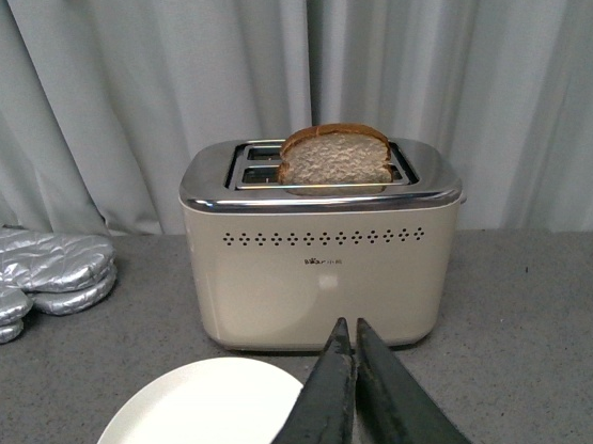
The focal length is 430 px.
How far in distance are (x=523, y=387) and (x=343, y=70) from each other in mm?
415

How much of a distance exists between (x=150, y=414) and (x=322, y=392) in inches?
14.08

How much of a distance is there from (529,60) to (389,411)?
1.917 feet

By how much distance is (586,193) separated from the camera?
624 mm

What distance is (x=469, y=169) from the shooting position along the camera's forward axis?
2.088 feet

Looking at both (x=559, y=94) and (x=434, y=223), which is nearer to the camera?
(x=434, y=223)

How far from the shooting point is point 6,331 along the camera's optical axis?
1.506 feet

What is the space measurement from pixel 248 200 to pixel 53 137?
365 mm

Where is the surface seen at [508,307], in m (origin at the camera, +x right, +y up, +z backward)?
(0.250, -0.102, -0.492)

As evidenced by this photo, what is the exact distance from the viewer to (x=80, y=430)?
0.37 m

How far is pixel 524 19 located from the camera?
1.683ft

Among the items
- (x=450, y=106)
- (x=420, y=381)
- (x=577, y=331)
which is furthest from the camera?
(x=450, y=106)

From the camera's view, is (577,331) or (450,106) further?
(450,106)

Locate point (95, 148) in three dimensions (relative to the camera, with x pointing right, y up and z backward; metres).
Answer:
(-0.263, 0.096, -0.564)

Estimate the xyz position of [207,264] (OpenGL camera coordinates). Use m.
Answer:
(-0.078, -0.038, -0.379)

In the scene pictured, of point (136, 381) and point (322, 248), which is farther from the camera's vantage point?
point (136, 381)

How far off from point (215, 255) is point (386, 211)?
15.0cm

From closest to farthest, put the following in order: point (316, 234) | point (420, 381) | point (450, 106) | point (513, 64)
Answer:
point (316, 234) → point (420, 381) → point (513, 64) → point (450, 106)

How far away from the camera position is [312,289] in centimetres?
38.5

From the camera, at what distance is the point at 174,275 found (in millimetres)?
563

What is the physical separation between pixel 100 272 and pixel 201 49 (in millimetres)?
292

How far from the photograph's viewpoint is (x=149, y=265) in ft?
1.92

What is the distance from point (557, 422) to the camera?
36.0 cm
